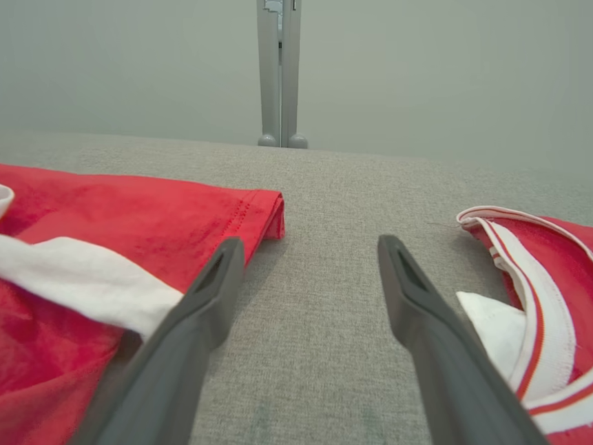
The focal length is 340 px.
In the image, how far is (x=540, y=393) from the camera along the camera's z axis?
5.70 inches

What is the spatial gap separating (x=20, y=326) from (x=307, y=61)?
2.021 ft

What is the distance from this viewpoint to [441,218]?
0.27 metres

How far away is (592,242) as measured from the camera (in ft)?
0.69

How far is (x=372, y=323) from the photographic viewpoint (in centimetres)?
18.7

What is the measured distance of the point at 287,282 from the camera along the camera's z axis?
0.682 feet

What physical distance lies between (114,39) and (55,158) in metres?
0.40

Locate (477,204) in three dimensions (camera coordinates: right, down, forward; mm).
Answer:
(156, -15, 289)

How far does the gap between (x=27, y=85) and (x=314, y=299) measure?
0.81 metres

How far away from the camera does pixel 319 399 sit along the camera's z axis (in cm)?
15.6

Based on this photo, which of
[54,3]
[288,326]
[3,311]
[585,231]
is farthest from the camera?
[54,3]

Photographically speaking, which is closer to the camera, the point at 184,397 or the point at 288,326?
the point at 184,397

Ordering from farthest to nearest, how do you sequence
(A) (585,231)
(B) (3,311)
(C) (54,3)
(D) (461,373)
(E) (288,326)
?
1. (C) (54,3)
2. (A) (585,231)
3. (E) (288,326)
4. (B) (3,311)
5. (D) (461,373)

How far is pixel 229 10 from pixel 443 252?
56.1cm

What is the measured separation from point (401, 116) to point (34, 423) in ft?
2.27

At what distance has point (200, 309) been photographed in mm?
80

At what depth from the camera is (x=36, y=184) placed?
0.19 m

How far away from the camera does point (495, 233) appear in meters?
0.20

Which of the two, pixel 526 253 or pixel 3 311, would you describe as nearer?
pixel 3 311

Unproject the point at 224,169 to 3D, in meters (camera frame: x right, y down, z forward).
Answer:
(-0.068, -0.051, 0.327)

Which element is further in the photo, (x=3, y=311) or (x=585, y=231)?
(x=585, y=231)

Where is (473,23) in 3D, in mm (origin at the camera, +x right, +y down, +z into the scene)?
(303, -341, 566)
